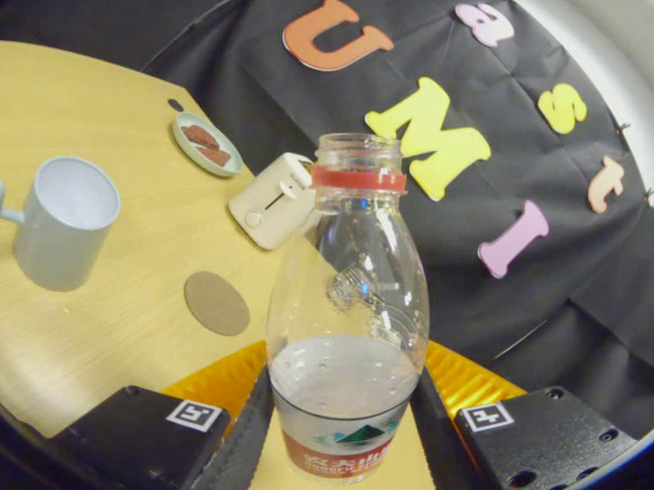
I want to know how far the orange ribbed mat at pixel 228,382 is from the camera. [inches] 3.9 in
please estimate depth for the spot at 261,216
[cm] 46.9 cm
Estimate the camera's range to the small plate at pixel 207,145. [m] 0.610 m
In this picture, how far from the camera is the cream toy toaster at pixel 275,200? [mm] 456 mm
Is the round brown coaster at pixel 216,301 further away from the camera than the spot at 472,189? No
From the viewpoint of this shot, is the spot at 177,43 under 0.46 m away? No
